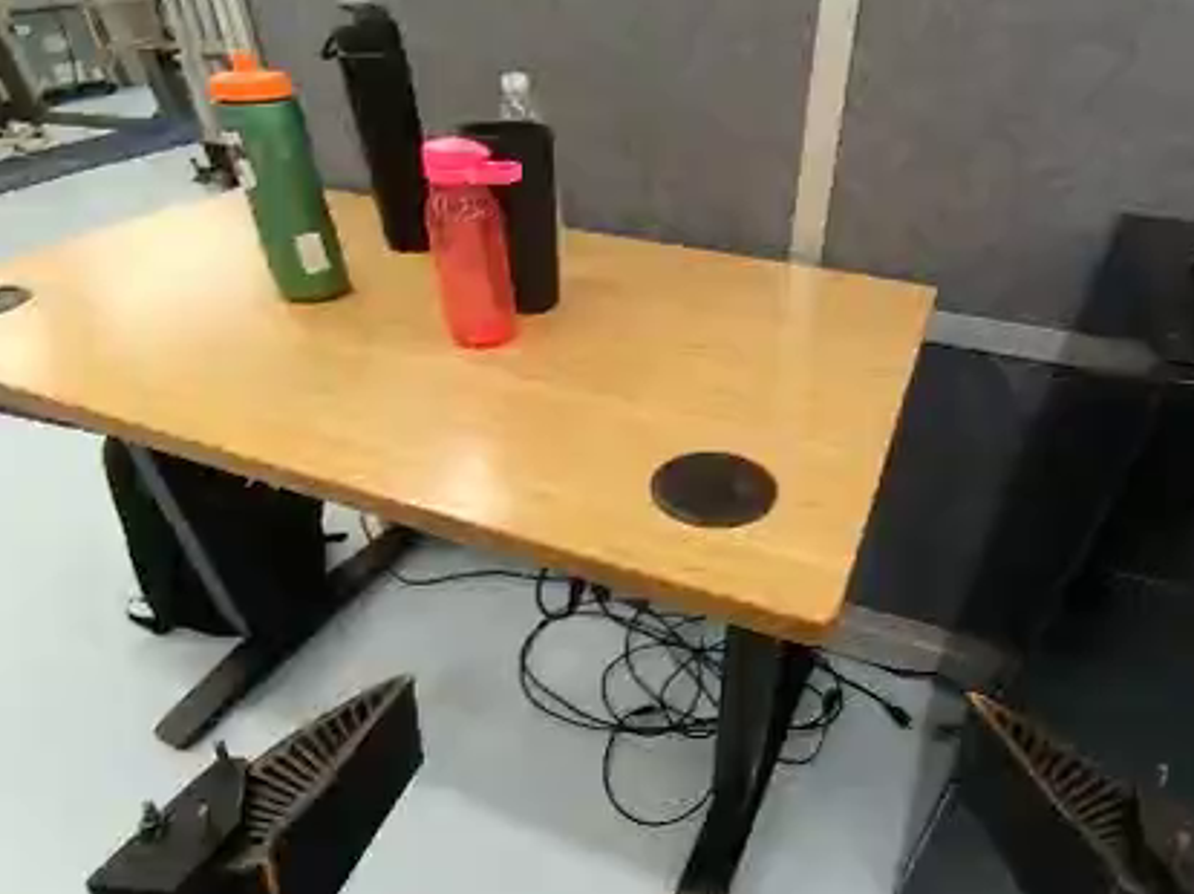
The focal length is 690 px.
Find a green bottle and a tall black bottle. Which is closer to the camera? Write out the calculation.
Green bottle: at (286, 191), depth ≈ 67.5 cm
Tall black bottle: at (385, 136), depth ≈ 79.1 cm
Depths: 67.5 < 79.1
Answer: green bottle
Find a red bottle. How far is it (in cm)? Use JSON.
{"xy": [468, 258], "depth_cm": 62.4}
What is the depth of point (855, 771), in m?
1.074
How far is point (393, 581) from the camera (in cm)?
139.2
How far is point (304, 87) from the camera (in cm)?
100.9
